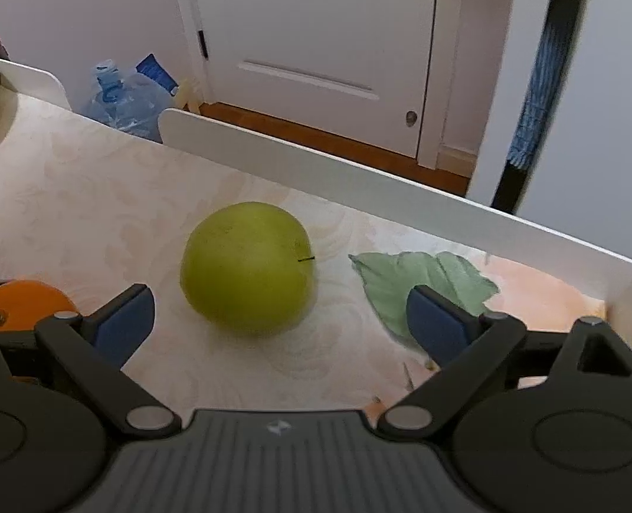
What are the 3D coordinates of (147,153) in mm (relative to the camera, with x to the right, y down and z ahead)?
(-106, -64, 259)

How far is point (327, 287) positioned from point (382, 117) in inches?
45.12

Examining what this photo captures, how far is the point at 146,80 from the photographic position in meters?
0.953

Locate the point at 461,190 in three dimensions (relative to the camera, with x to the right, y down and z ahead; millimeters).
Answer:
(435, -186, 1248)

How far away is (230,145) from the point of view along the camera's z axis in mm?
229

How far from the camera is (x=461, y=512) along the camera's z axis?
0.044 m

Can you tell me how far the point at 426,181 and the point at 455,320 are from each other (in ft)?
4.052

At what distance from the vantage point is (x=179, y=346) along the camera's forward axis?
0.188 metres

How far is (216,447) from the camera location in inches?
2.13

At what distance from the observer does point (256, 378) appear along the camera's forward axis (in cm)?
17.9

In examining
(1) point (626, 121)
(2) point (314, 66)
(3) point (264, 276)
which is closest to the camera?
(3) point (264, 276)

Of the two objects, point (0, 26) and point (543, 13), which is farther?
point (0, 26)

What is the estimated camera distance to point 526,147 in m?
0.236

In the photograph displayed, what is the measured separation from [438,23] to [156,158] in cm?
92.7

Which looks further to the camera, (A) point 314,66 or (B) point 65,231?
(A) point 314,66

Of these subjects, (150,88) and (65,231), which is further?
(150,88)

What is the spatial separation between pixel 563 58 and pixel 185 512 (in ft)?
0.785

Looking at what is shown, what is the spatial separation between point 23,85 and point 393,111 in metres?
1.070

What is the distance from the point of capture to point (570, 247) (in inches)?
6.72

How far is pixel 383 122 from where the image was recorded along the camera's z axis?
49.90 inches

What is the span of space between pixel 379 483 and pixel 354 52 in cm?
121.6

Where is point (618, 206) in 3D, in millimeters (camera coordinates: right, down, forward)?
(188, -22, 224)

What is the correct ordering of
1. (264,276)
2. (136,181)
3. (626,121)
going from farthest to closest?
(136,181) > (626,121) > (264,276)
